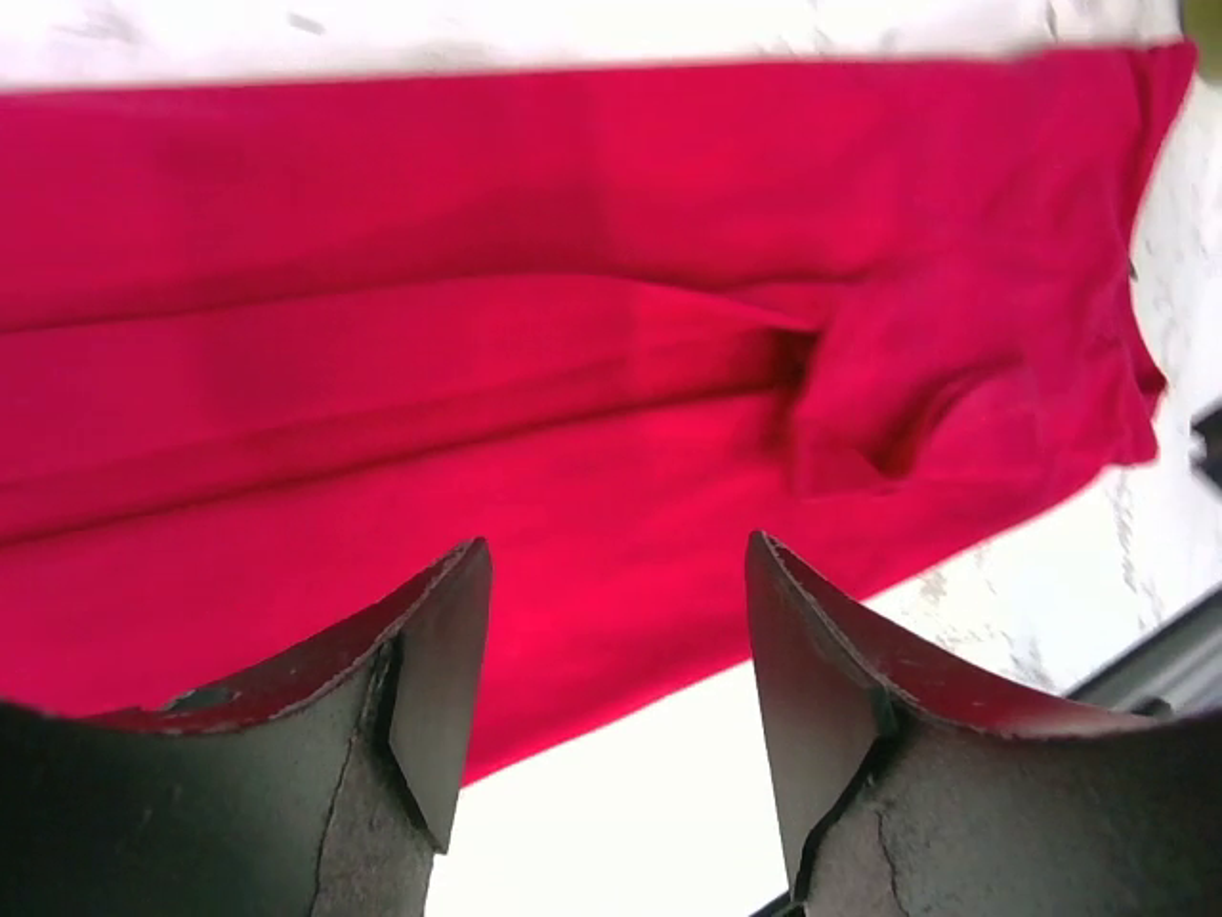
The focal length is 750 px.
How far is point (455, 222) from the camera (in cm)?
20.0
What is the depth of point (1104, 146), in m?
0.33
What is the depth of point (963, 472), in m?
0.33
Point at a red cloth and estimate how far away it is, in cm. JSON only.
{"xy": [608, 323], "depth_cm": 22.6}
